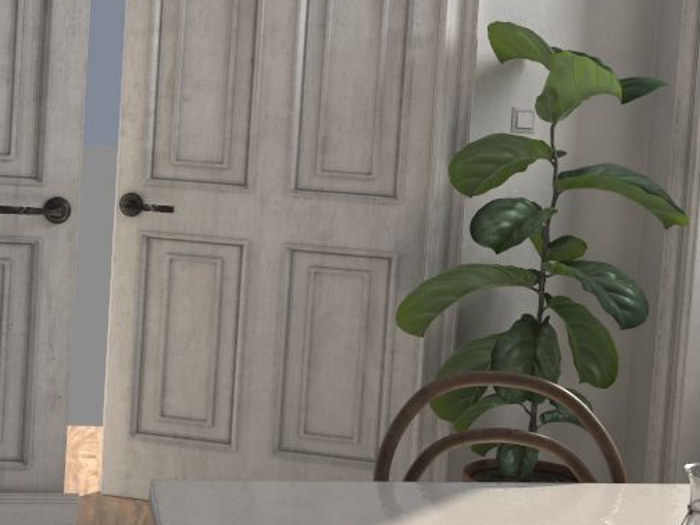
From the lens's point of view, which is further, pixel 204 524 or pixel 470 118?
pixel 470 118

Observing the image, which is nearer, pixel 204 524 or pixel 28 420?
pixel 204 524

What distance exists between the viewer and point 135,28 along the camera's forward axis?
4.00 meters

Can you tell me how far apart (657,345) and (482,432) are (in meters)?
2.01

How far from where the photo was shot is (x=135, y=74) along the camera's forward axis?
13.2ft

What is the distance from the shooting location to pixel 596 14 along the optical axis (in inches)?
154

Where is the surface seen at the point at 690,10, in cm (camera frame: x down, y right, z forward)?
(-75, 102, 368)

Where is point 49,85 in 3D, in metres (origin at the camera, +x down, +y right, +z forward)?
(-0.52, -0.89, 3.59)

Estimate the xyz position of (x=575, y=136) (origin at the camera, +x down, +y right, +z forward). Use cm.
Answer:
(-40, 72, 394)

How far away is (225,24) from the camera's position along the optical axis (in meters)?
3.96

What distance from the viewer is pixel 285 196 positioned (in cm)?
396

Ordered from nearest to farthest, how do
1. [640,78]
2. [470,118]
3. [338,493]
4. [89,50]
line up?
[338,493] → [640,78] → [470,118] → [89,50]

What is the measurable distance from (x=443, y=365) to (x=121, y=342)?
1.11m

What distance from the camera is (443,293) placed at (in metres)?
3.66

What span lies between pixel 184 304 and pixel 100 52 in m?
41.1

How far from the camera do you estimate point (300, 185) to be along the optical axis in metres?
3.96

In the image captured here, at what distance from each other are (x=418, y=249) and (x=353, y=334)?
0.35m

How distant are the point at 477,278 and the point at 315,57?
2.95 ft

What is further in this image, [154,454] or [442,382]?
[154,454]

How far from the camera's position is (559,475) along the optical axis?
380 centimetres

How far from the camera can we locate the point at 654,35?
13.0 feet

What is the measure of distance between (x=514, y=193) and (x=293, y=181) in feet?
2.32

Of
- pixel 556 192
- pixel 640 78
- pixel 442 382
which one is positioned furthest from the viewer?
pixel 556 192
